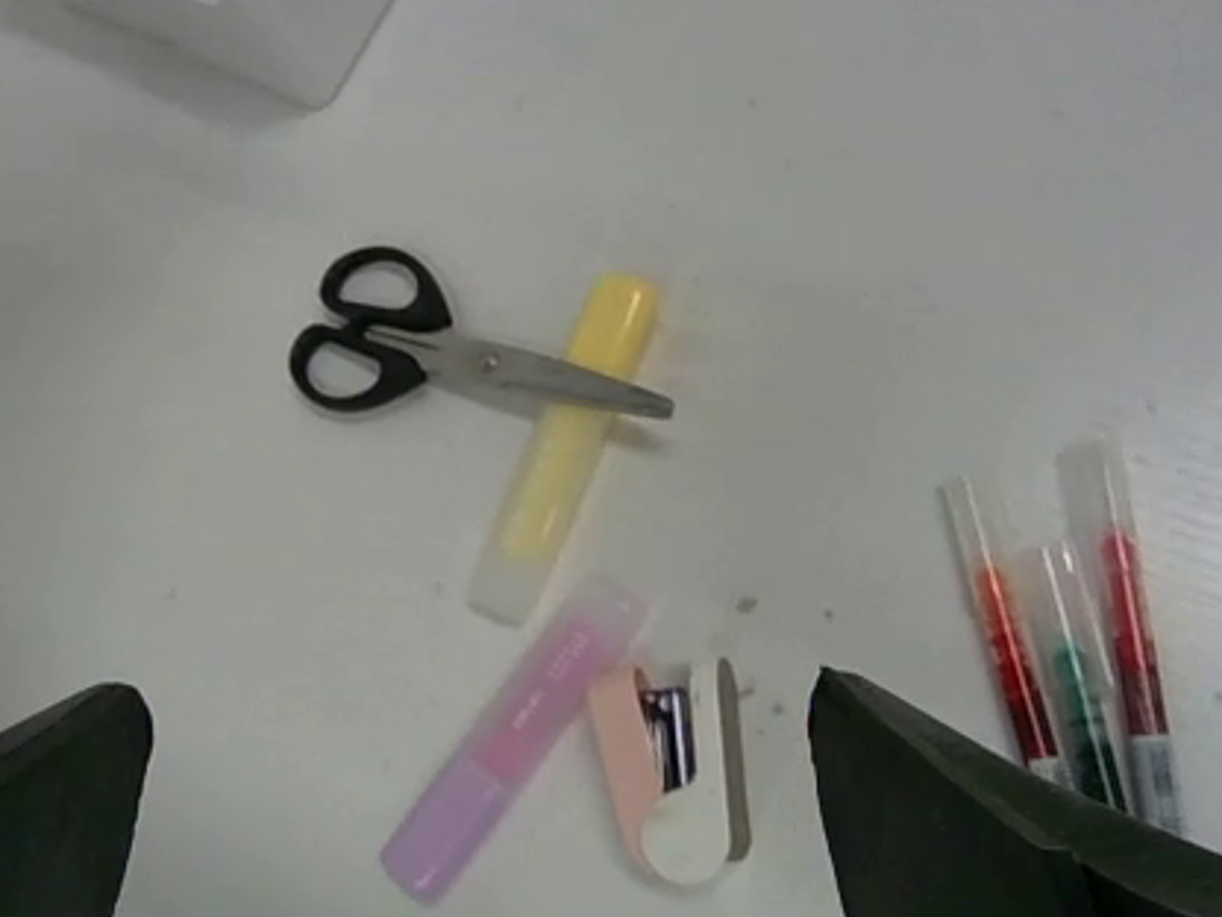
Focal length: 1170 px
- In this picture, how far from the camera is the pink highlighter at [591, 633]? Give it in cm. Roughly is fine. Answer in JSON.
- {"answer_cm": 37}
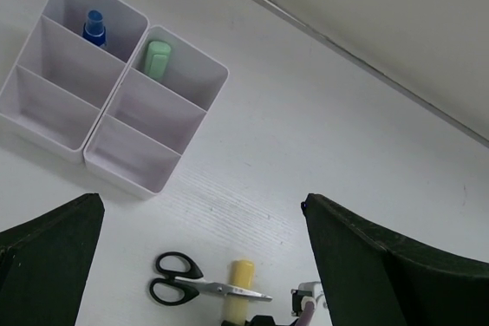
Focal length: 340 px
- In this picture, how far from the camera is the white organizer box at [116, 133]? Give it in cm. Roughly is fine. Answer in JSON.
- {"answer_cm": 38}
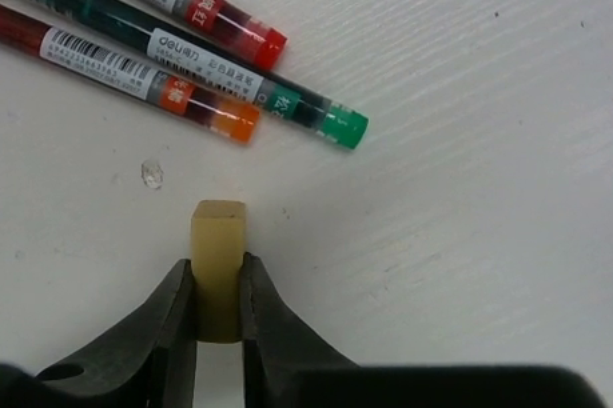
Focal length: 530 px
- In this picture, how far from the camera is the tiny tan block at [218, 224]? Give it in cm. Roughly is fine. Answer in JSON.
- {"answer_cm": 13}
